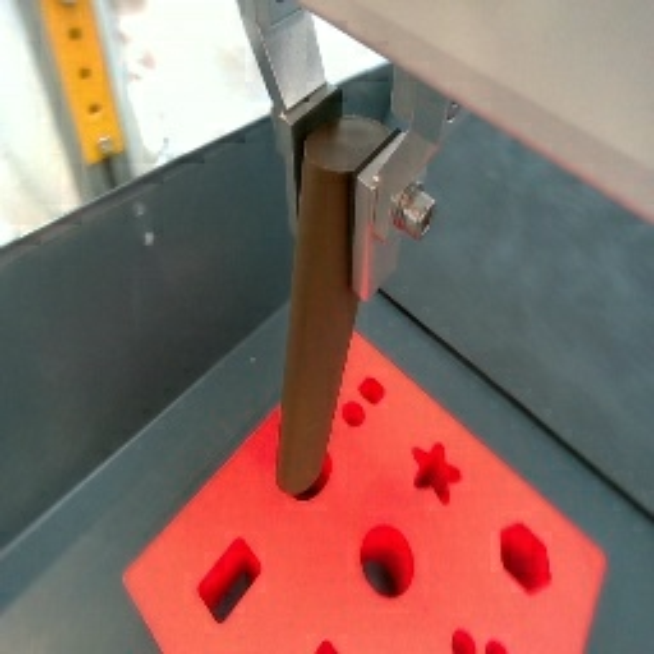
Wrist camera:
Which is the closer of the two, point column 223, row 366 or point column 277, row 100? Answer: point column 277, row 100
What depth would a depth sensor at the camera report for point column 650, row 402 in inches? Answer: approximately 13.4 inches
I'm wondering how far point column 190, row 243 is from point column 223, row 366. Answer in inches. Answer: approximately 3.9 inches
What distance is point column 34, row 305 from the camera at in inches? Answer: approximately 10.5 inches
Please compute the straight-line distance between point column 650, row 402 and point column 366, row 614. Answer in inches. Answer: approximately 11.3 inches
